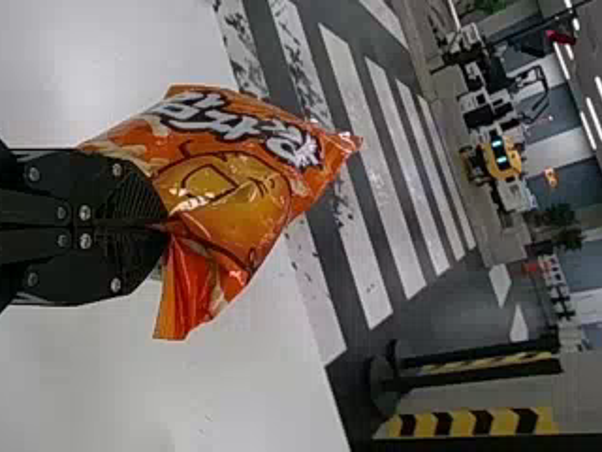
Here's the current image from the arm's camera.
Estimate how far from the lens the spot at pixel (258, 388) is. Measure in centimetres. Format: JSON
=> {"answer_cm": 45}
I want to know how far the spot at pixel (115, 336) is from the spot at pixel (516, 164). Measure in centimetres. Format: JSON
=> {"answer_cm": 687}
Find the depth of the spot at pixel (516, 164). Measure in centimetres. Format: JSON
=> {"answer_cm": 621}
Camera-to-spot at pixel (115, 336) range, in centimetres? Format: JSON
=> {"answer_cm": 33}
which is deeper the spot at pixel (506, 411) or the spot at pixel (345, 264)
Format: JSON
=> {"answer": "spot at pixel (345, 264)"}
